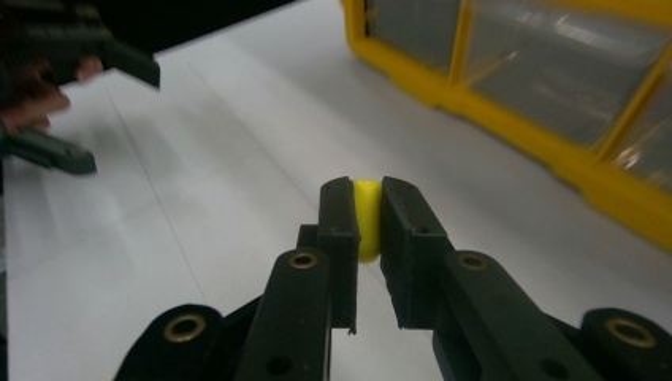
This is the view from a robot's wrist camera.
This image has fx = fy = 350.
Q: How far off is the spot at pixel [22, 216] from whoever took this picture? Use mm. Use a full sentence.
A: From where the picture was taken, the spot at pixel [22, 216] is about 270 mm away.
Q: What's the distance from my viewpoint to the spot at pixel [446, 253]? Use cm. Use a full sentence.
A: In this image, the depth of the spot at pixel [446, 253] is roughly 7.4 cm.
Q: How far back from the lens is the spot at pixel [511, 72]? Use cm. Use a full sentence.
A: The distance from the camera to the spot at pixel [511, 72] is 23.9 cm.
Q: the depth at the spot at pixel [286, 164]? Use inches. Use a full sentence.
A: In camera coordinates, the spot at pixel [286, 164] has a depth of 11.1 in.
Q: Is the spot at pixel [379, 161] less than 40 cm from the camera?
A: Yep.
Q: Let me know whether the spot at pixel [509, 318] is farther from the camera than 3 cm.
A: Yep.
